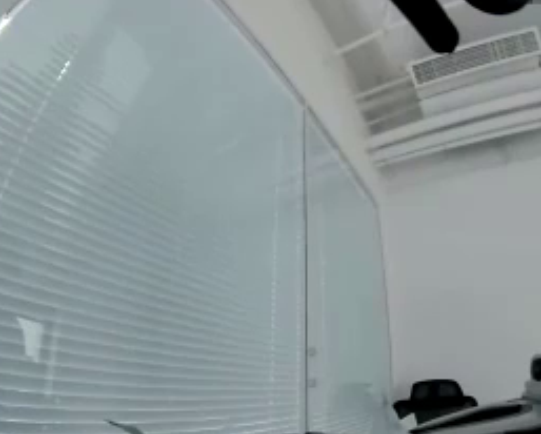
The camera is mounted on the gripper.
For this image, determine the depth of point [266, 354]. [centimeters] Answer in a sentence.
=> Point [266, 354] has a depth from the camera of 85.0 cm.
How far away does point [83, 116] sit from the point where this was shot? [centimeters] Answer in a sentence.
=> The depth of point [83, 116] is 61.0 cm.
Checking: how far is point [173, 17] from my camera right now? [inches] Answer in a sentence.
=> In camera coordinates, point [173, 17] has a depth of 36.5 in.
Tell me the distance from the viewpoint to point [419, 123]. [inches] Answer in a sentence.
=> The distance from the camera to point [419, 123] is 84.1 in.
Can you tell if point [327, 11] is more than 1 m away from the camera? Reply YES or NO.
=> YES
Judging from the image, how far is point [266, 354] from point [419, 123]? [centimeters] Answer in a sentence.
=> A straight line from point [266, 354] to point [419, 123] would be 199.4 cm long.
